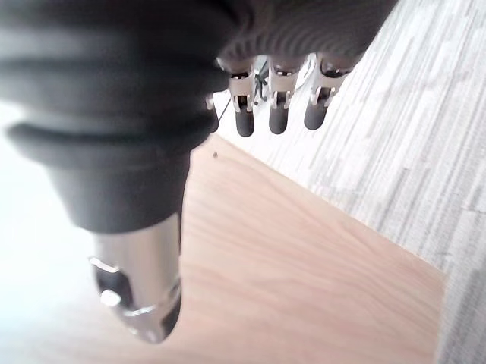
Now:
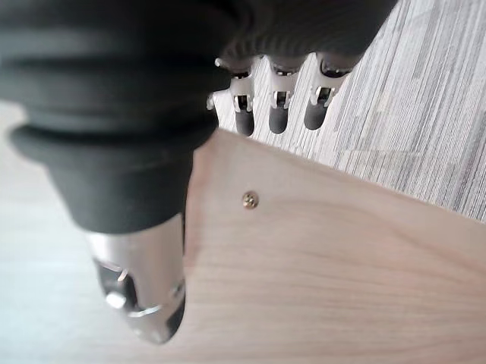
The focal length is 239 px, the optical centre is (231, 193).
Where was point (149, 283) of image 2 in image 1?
on the gripper
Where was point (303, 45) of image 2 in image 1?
on the gripper
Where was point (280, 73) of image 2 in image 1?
on the gripper
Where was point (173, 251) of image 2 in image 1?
on the gripper
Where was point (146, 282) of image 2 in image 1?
on the gripper
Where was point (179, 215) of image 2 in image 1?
on the gripper
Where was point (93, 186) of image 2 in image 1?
on the gripper
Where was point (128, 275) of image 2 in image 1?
on the gripper
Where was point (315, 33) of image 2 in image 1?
on the gripper
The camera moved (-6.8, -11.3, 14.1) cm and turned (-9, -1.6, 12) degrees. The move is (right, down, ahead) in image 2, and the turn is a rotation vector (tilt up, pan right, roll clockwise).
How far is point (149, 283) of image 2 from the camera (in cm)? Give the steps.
Same point in image 1: it moves with the camera, so can't triangulate
Depth by eye ≈ 7.8 cm
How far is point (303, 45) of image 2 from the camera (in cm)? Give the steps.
Same point in image 1: it moves with the camera, so can't triangulate
Depth by eye ≈ 7.9 cm
